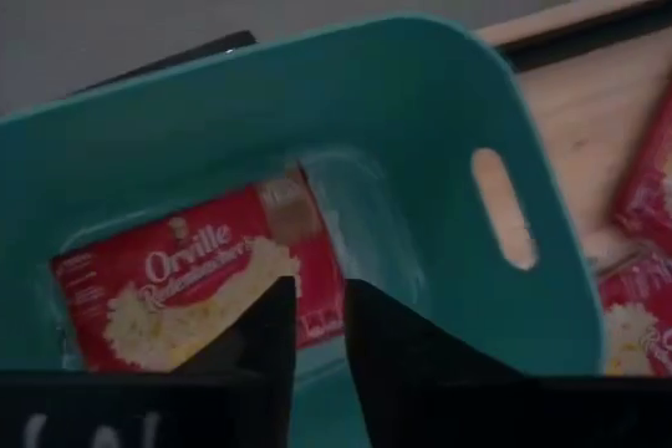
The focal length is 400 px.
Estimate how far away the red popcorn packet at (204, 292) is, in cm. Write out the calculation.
Real size ≈ 16.7 cm
Edges: (77, 339), (331, 247)
Size in the image = √((331 − 77)² + (339 − 247)²) = 270 px
Depth = focal length × real size / size in the image = 400 × 16.7 / 270 = 24.7 cm
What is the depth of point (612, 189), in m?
0.301
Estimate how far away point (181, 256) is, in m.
0.253
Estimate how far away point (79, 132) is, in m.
0.158
